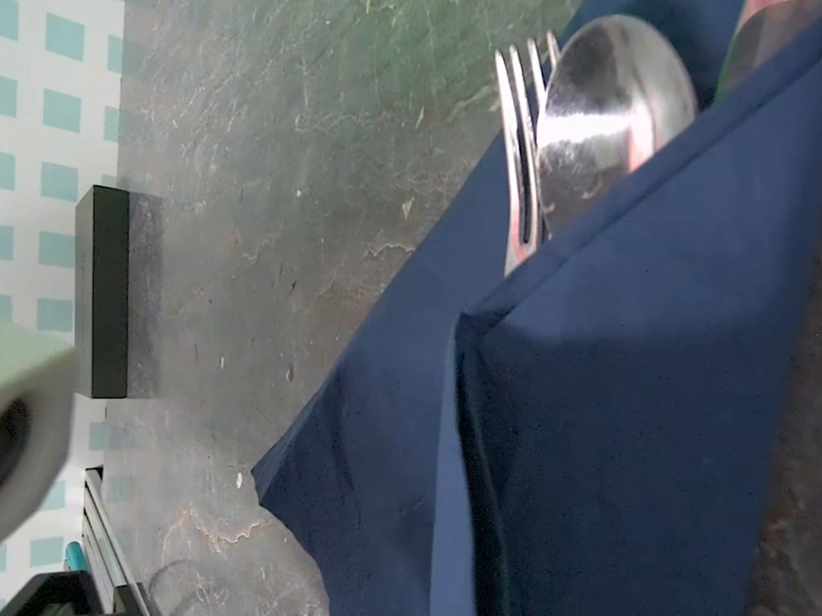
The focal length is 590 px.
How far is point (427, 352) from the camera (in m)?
0.164
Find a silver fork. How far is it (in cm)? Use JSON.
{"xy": [523, 85], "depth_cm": 13.2}
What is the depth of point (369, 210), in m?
0.195
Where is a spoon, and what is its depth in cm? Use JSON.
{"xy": [621, 90], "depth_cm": 10.3}
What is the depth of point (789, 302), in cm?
9.2
